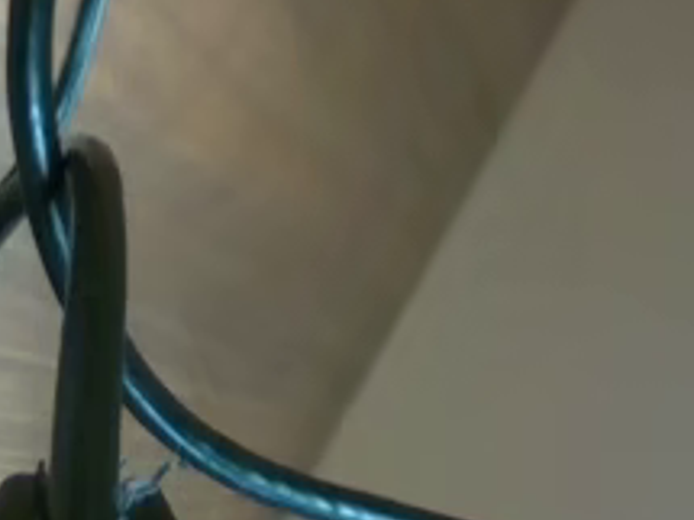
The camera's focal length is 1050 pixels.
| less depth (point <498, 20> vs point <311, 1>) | point <311, 1> |
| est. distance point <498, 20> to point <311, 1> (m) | 0.283 |
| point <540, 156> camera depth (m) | 0.939 |
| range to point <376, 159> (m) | 0.736 |
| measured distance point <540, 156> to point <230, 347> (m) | 0.379 |
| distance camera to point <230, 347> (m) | 0.675 |
